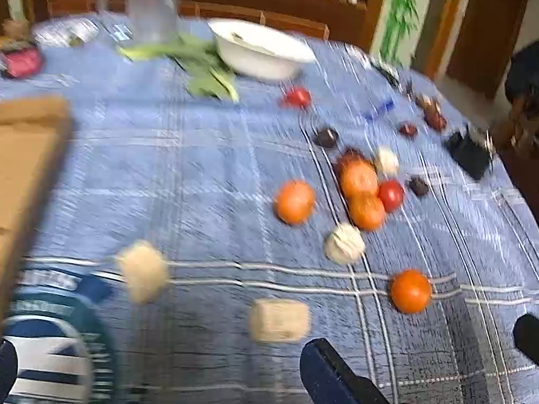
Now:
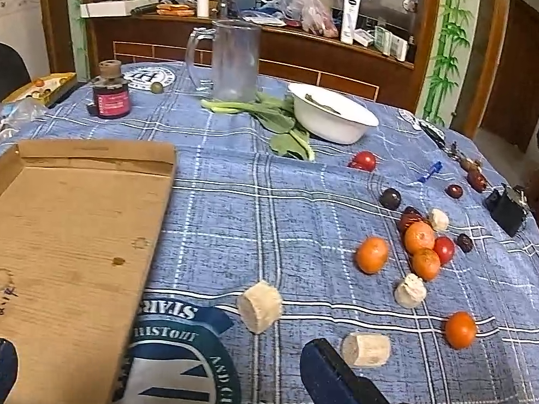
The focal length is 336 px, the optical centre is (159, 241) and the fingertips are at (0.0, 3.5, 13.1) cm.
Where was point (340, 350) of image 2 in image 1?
[248, 322]
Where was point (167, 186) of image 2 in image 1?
[57, 143]
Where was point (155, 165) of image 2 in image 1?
[47, 121]
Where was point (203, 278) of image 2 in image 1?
[87, 241]
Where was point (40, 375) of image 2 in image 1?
out of view
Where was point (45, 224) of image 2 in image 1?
out of view
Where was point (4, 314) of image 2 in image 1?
out of view
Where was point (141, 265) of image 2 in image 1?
[19, 233]
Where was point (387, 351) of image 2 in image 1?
[306, 322]
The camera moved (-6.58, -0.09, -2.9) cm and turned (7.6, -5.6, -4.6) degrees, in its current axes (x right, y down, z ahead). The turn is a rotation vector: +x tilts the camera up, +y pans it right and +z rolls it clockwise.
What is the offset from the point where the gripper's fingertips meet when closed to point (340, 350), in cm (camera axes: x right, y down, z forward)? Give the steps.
In image 1: (248, 322)
Lens distortion: too large to triangulate
Depth by eye ≈ 21.4 cm
Right of the camera ≈ 13.5 cm
Down from the camera ≈ 8.1 cm
From the fingertips = (right, down, depth) − fingertips = (13.5, 8.1, 21.4) − (0.0, 3.5, 13.1) = (13.5, 4.6, 8.3) cm
If I closed now, would that point be between the fingertips? no
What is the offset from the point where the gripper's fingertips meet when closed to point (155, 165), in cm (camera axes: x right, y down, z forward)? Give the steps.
In image 1: (47, 121)
Lens distortion: too large to triangulate
Depth by eye ≈ 36.8 cm
Right of the camera ≈ -0.5 cm
Down from the camera ≈ -8.5 cm
From the fingertips = (right, down, depth) − fingertips = (-0.5, -8.5, 36.8) − (0.0, 3.5, 13.1) = (-0.5, -12.0, 23.7) cm
If I closed now, would that point be between the fingertips? no
